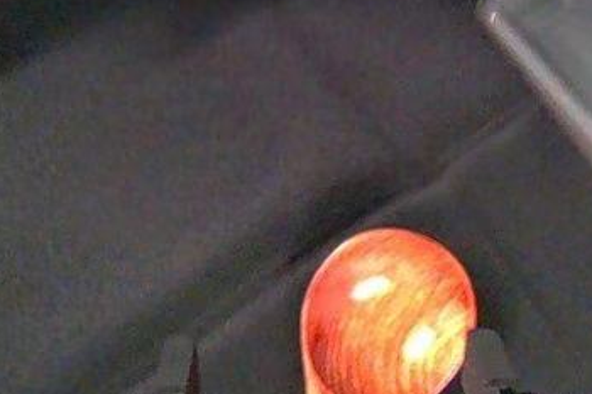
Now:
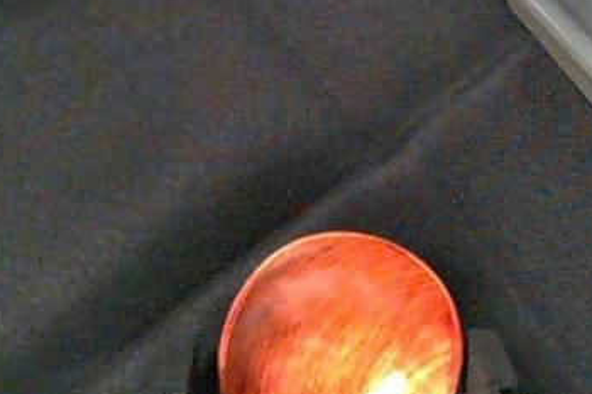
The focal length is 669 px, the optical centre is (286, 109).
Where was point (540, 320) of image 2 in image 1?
[537, 308]
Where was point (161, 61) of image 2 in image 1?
[264, 103]
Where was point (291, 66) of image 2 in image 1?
[359, 111]
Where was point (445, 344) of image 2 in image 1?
[463, 316]
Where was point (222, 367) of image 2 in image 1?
[303, 322]
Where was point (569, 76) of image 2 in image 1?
[567, 129]
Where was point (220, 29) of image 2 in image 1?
[308, 82]
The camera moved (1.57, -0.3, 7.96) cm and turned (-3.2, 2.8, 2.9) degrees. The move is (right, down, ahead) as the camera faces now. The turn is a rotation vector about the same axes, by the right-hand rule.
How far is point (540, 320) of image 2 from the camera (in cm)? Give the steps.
Same point in image 1: (537, 308)
Lens distortion: small
With the camera's turn undone = (537, 308) rotated by (3.2, -2.8, -2.9) degrees = (506, 253)
Parallax in y = 253 - 320 = -67 px
Pixels from centre = 253 - 109 = 144 px
Depth = (focal length * move down - pixels from centre * move ahead) / parallax = (669 * (-0.3) - 144 * 7.96) / (-67) = (-200.7 - 1146.24) / (-67) = -1346.94 / (-67) = 20.1 cm
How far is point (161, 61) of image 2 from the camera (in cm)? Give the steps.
Same point in image 1: (264, 103)
Lens distortion: small
With the camera's turn undone = (264, 103) rotated by (3.2, -2.8, -2.9) degrees = (230, 67)
Parallax in x = 230 - 161 = 69 px
Pixels from centre = 230 - 286 = -56 px
Depth = (focal length * move right - pixels from centre * move ahead) / parallax = (669 * 1.57 - (-56) * 7.96) / 69 = (1050.33 - (-445.76)) / 69 = 1496.09 / 69 = 21.7 cm
